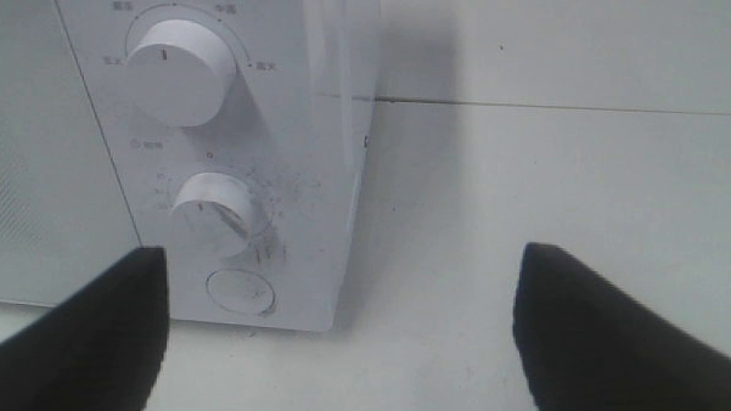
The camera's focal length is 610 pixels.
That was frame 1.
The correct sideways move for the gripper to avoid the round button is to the right.
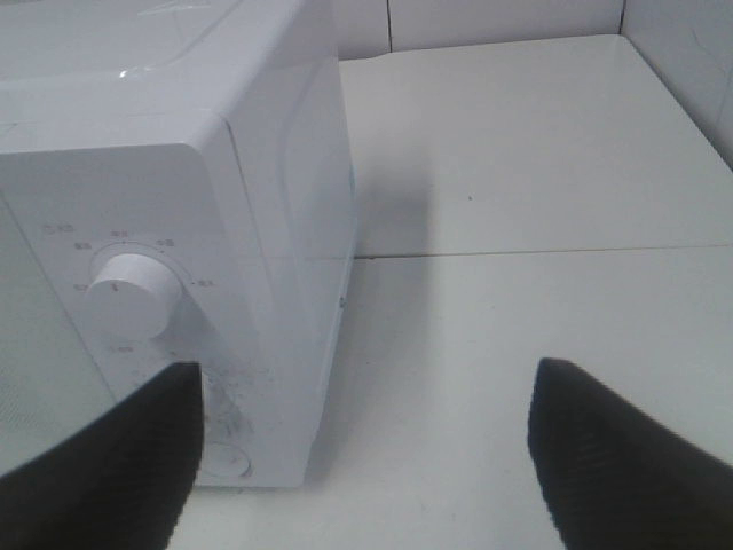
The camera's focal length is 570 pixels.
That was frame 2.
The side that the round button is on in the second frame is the left.
